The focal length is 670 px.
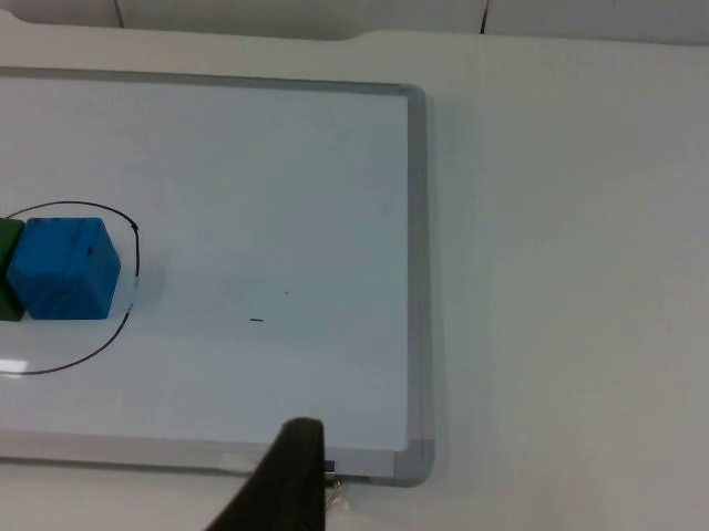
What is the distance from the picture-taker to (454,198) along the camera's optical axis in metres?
0.552

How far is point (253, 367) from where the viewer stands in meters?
0.439

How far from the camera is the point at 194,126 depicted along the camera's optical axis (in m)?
0.596

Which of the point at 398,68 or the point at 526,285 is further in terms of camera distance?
the point at 398,68

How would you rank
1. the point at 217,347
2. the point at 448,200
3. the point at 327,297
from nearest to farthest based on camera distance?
1. the point at 217,347
2. the point at 327,297
3. the point at 448,200

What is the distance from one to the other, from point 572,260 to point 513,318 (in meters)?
0.076

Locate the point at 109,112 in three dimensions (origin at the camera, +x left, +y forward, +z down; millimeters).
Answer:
(218, 608, -154)

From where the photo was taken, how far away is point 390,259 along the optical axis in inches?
19.74

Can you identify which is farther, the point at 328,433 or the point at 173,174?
the point at 173,174

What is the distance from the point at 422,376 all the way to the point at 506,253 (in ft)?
0.439

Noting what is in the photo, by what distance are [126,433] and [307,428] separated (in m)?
0.327

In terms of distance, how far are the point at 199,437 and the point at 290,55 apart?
16.69 inches

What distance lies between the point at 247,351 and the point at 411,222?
168 mm

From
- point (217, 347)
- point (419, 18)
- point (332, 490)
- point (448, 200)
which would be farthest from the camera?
point (419, 18)

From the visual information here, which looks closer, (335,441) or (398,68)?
(335,441)

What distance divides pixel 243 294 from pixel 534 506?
234 mm

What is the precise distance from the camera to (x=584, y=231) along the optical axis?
53.1 cm

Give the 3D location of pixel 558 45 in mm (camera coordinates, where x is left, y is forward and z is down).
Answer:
(-212, 701, -246)

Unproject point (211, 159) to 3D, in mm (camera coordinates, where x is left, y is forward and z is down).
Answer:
(119, 569, -105)

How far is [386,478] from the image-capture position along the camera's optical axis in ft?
1.292

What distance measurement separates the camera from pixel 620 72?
0.670 m

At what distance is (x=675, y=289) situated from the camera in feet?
1.624

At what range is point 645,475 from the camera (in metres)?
0.403
